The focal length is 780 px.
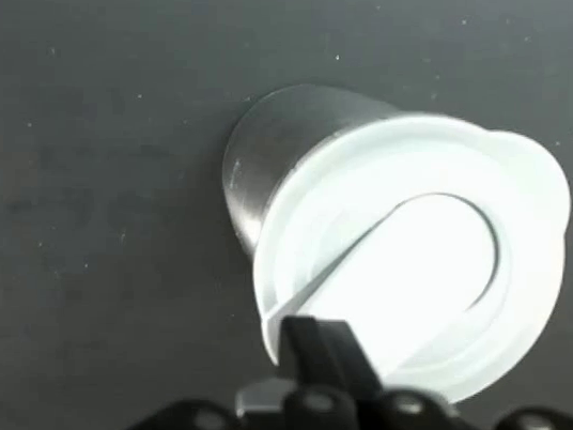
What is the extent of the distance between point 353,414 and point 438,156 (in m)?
0.112

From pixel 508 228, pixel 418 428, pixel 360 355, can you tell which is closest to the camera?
pixel 418 428

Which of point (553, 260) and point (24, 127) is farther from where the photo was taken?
point (24, 127)

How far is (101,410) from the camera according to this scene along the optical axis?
481 mm

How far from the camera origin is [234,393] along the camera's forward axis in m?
0.487

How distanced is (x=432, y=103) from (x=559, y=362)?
0.592 feet

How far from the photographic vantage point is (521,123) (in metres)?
0.475

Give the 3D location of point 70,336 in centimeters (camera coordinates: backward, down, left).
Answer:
(-47.0, 7.5, 13.4)

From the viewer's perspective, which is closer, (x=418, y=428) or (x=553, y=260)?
(x=418, y=428)

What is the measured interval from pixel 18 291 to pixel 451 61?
11.22 inches

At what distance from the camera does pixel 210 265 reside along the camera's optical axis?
1.543 ft

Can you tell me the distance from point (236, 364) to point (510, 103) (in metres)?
0.219

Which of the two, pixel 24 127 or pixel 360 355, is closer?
pixel 360 355

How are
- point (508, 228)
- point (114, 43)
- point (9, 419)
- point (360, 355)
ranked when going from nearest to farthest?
point (360, 355) → point (508, 228) → point (114, 43) → point (9, 419)

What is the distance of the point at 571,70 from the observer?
1.549ft

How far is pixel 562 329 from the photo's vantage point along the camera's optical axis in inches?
19.76

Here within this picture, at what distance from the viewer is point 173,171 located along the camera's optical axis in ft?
1.502

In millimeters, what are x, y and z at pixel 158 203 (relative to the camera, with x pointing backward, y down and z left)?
(-460, -7, 76)

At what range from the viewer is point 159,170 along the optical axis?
45.7cm

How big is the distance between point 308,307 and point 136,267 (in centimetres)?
26.7

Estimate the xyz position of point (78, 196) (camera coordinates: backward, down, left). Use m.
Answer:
(-0.455, -0.011, 0.123)

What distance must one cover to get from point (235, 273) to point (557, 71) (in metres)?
0.213

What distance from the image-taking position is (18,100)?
44.1cm
